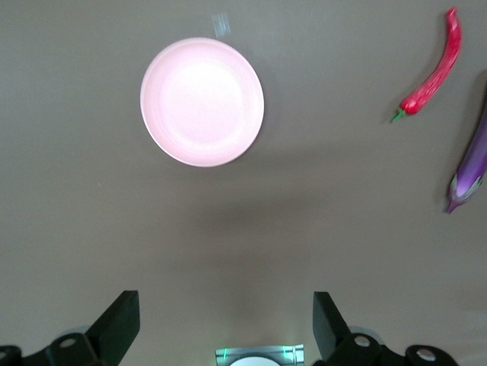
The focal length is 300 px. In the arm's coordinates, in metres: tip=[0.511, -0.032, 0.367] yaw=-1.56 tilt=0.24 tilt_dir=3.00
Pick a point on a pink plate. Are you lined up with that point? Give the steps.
Pink plate: pixel (202, 97)
Spot straight below the gripper: (247, 153)
Error right in the picture ~ -0.070 m
Error up in the picture ~ 0.096 m
Picture right, in the arm's axes = (cos(yaw), sin(yaw)) = (cos(-1.56), sin(-1.56)) = (0.011, -1.000)
Picture up, in the arm's axes = (-sin(yaw), cos(yaw)) = (1.000, 0.011)
Move = error right * picture right + error up * picture up = -0.070 * (0.011, -1.000) + 0.096 * (1.000, 0.011) = (0.095, 0.071) m
Target = tip + move = (0.511, -0.032) + (0.095, 0.071) = (0.606, 0.039) m
Length of the move = sqrt(0.095**2 + 0.071**2) = 0.119 m
Lined up (within 0.02 m)? 0.119 >= 0.02, so no
